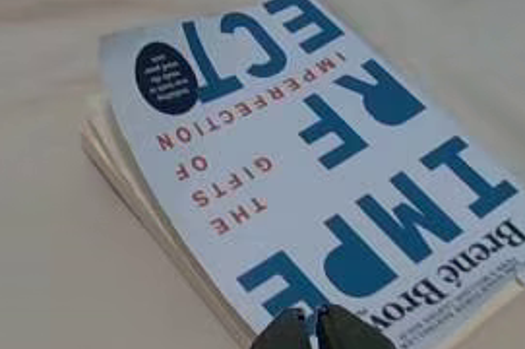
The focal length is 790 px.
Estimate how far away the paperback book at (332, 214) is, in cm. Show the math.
Physical span ≈ 19.5 cm
Edges: (129, 31), (465, 335)
Span in pixels = sqrt((465 - 129)^2 + (335 - 31)^2) = 453 px
Depth = focal length * physical span / span in pixels = 790 * 19.5 / 453 = 34.0 cm
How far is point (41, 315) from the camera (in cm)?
36.1
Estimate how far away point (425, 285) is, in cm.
31.9
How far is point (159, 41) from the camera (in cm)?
35.8
